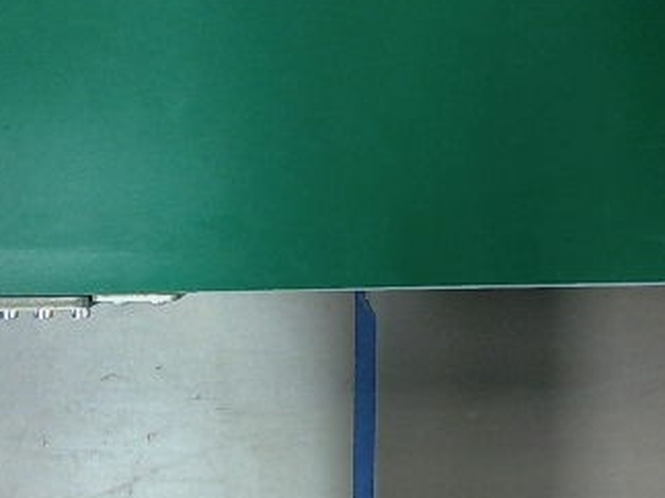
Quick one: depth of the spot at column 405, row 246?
36.7 cm
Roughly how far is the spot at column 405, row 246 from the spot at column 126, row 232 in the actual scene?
10.7 cm
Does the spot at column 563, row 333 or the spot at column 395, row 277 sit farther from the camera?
the spot at column 563, row 333
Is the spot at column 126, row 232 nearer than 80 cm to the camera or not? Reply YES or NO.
YES
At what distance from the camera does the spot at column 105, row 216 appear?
36.7 cm
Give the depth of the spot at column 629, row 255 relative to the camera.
36.7 cm
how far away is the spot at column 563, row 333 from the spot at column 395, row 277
11.0 cm
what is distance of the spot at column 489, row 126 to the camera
36.5 cm
